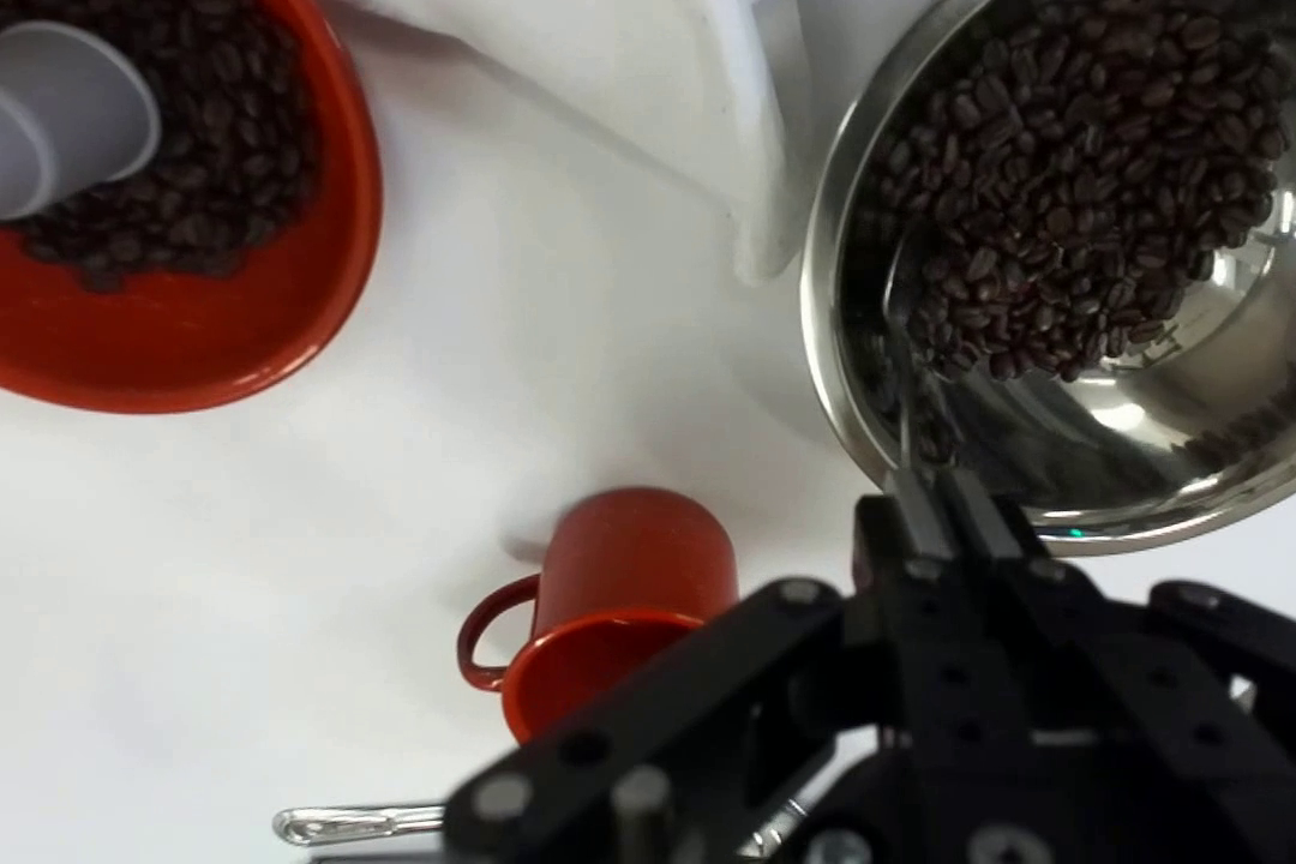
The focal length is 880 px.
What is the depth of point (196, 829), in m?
0.452
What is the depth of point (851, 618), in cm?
12.5
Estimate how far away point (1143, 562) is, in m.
0.398
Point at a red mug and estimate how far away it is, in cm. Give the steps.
Pixel: (636, 558)
Opposite edges: (468, 681), (712, 515)
Span in pixels = √((712 - 468)² + (681 - 515)²) = 295 px
Real span ≈ 11.1 cm
Distance from the camera = focal length · real span / span in pixels = 880 · 11.1 / 295 = 33.1 cm
